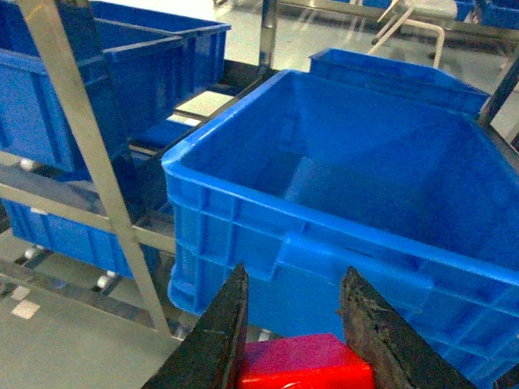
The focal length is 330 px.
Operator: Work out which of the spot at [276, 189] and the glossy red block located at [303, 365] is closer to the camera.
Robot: The glossy red block located at [303, 365] is nearer.
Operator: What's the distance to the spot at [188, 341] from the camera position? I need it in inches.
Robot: I'd say 2.7 in.
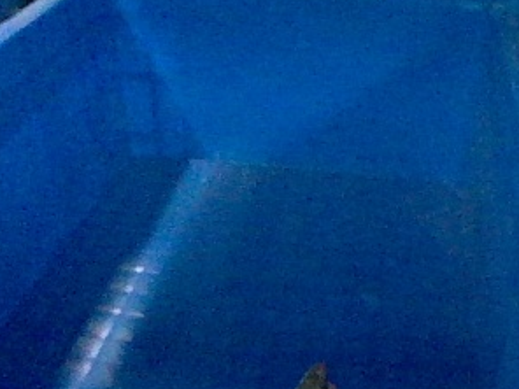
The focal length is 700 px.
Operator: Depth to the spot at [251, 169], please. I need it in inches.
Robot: Approximately 25.1 in.
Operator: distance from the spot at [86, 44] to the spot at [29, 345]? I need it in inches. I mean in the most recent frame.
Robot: Around 9.0 in.
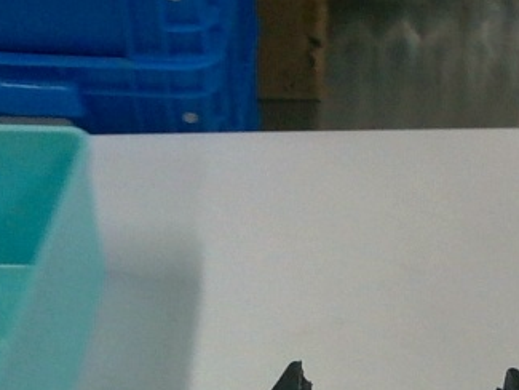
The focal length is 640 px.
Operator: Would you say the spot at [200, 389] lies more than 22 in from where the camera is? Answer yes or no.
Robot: no
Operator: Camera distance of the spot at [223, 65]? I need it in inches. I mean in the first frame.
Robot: 40.0 in or so.
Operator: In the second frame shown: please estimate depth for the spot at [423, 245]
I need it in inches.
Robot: Somewhere near 21.1 in.
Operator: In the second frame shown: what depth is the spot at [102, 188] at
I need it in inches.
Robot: About 23.7 in.
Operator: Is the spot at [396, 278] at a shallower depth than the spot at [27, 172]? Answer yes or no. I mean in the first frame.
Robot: yes
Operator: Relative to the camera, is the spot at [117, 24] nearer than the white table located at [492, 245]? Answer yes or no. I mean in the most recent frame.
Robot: no
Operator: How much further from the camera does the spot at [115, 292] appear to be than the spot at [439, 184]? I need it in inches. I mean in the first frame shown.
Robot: 18.2 in more distance.
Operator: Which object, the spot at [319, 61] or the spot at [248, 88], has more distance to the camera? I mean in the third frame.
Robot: The spot at [319, 61] lies farther out.
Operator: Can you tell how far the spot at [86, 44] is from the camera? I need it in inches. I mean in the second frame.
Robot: Roughly 21.8 in from the viewpoint.
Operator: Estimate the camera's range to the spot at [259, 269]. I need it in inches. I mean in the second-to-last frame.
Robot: It's about 20.6 in away.
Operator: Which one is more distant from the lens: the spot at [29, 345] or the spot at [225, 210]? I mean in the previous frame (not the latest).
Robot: The spot at [225, 210] is more distant.
